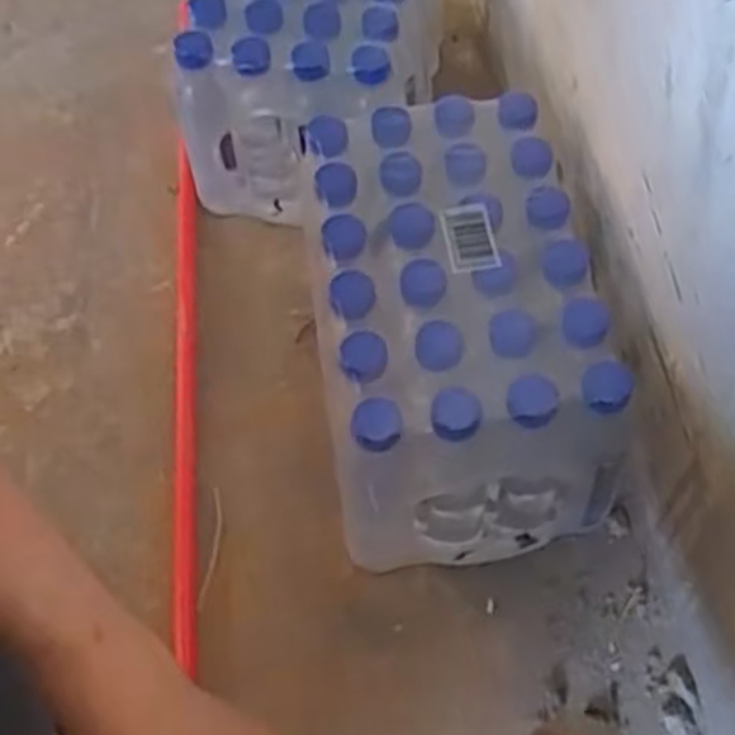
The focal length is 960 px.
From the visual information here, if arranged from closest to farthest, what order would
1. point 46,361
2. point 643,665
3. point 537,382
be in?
1. point 537,382
2. point 643,665
3. point 46,361

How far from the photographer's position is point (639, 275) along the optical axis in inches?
25.78

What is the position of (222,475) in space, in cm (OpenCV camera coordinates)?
(-11.5, 8.6, 78.6)

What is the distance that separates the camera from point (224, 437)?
2.646 ft

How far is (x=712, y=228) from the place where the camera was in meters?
0.509

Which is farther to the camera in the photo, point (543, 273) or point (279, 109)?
point (279, 109)

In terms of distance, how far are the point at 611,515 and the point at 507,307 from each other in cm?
21.0

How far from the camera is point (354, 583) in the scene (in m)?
0.728

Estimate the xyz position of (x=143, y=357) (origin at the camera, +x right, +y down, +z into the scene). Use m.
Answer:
(-0.189, -0.009, 0.838)

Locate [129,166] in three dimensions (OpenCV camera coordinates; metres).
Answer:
(-0.240, -0.205, 0.995)

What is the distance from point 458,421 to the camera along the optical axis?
0.593 metres

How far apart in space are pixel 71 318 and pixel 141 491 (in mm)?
186

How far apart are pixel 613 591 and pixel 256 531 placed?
278mm

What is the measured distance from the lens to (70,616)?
39.7 centimetres

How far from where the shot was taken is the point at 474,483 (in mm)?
658

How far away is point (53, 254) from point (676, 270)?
59.3 centimetres

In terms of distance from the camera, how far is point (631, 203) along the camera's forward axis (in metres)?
0.630

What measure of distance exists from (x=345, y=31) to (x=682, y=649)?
553 millimetres

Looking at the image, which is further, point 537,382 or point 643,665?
point 643,665

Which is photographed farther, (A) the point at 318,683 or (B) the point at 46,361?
(B) the point at 46,361

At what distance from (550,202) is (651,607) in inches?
12.21

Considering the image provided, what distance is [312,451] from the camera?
2.549 ft

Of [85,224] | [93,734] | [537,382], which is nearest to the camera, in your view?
[93,734]
